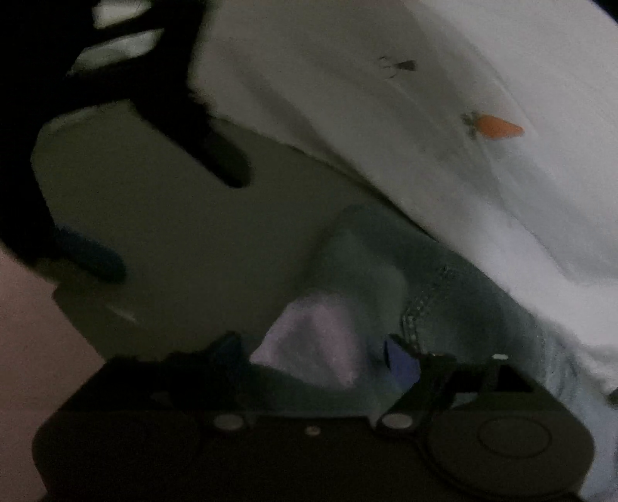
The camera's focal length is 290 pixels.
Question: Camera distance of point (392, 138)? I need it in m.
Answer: 0.279

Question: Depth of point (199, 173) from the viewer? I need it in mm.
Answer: 199

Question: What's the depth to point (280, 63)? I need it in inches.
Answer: 10.7

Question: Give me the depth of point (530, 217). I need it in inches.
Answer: 9.9

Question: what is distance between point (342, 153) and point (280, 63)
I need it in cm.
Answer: 13.4

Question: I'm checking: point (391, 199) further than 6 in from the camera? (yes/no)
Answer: Yes.

